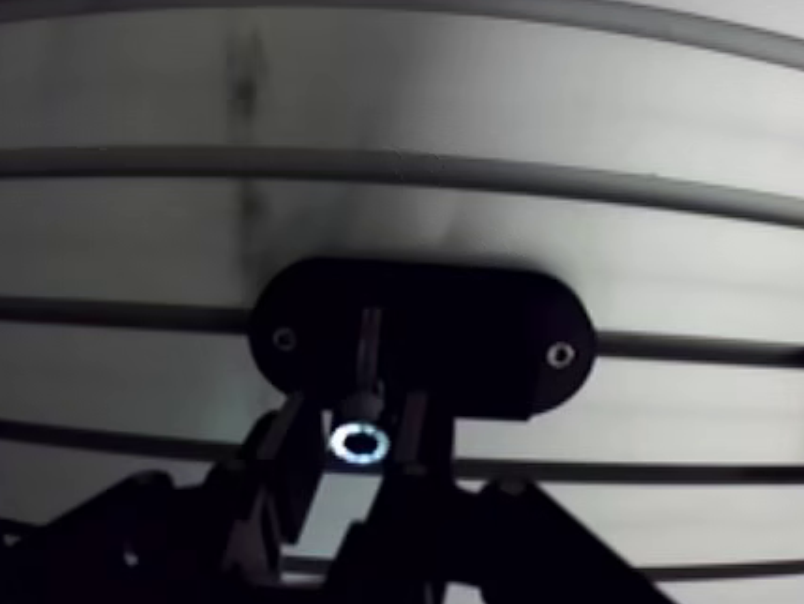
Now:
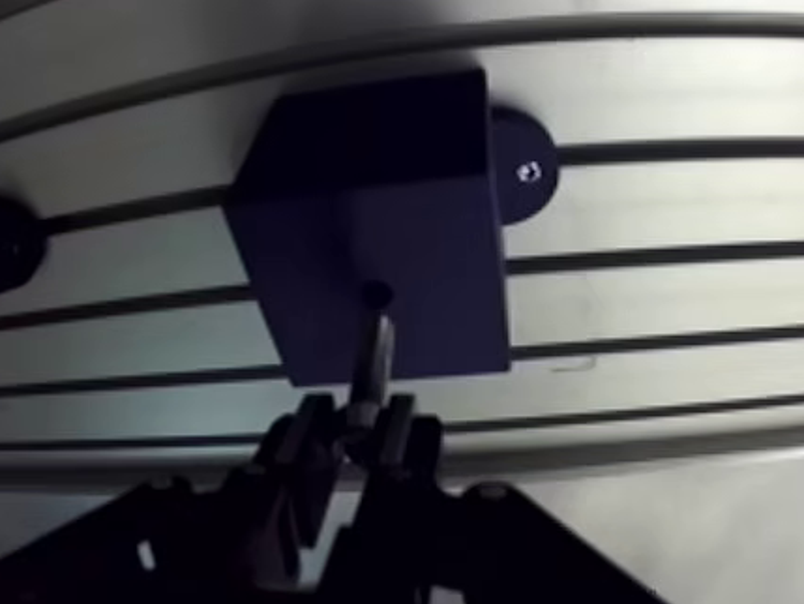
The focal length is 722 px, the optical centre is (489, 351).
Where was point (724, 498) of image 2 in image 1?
out of view
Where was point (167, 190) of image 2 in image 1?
[792, 339]
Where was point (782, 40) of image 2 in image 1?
out of view
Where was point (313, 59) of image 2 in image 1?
out of view
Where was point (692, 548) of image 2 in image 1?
out of view
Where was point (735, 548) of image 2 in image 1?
out of view
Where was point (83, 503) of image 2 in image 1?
out of view
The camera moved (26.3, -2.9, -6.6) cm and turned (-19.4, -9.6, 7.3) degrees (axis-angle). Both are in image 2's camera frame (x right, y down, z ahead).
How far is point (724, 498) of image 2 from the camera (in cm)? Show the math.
In image 1: out of view, so can't triangulate
Depth by eye ~ 40.0 cm
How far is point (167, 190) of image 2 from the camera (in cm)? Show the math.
In image 1: (792, 339)
Lens distortion: too large to triangulate
Depth by eye ~ 26.1 cm
